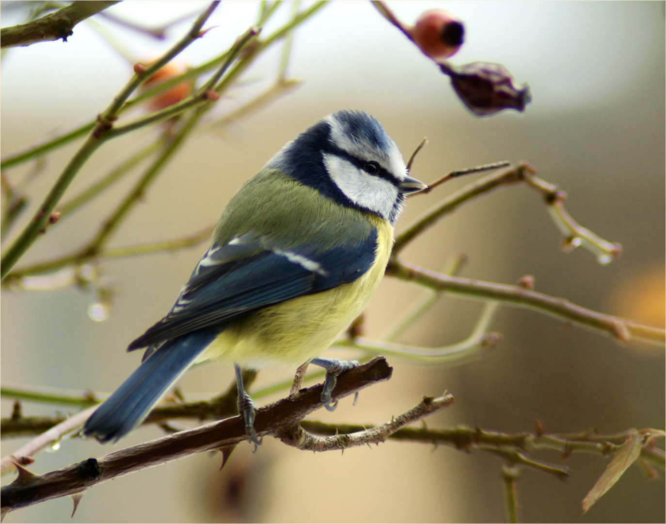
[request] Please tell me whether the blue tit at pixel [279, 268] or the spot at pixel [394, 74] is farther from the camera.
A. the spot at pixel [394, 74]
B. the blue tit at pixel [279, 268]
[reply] A
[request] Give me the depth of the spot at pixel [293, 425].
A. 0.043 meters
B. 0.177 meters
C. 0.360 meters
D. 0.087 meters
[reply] B
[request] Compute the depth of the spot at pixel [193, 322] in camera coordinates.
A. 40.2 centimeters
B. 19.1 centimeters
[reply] B
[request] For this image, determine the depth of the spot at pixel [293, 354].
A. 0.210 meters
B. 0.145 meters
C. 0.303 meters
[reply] A
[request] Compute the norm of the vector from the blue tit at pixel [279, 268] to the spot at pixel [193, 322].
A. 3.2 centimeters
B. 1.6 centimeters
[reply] A
